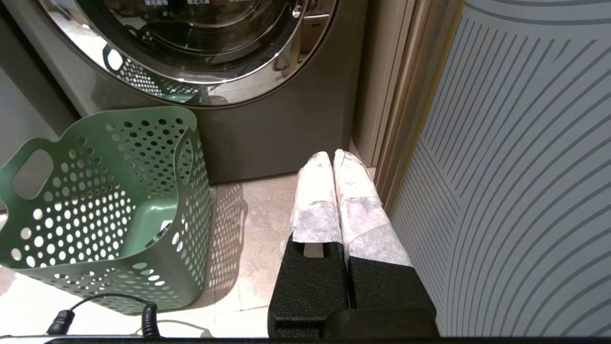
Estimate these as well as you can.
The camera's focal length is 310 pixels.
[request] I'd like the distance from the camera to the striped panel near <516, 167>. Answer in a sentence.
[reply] Measured from the camera, the striped panel near <516, 167> is 28.0 cm away.
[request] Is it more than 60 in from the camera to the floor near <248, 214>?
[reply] No.
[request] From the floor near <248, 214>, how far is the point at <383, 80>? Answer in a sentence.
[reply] The point at <383, 80> lies at a distance from the floor near <248, 214> of about 49.9 cm.
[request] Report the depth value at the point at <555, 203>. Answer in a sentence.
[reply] The z-distance from the camera to the point at <555, 203> is 24.7 cm.
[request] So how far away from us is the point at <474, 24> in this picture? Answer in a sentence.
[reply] The range from the camera to the point at <474, 24> is 30.1 cm.
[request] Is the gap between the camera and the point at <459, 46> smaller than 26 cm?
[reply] No.
